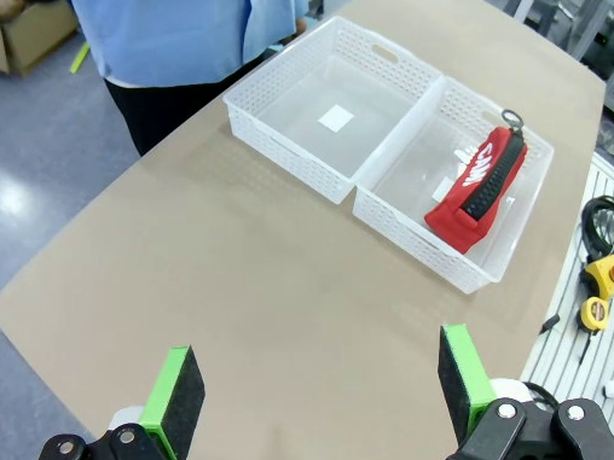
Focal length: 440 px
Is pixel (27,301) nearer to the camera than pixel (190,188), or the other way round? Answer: Pixel (27,301).
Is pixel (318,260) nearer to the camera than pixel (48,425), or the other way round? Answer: Pixel (318,260).
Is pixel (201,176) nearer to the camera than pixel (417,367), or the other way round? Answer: Pixel (417,367).
